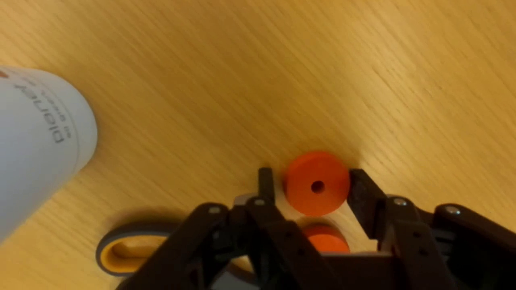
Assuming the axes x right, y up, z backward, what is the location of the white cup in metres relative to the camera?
(-0.087, 0.011, -0.122)

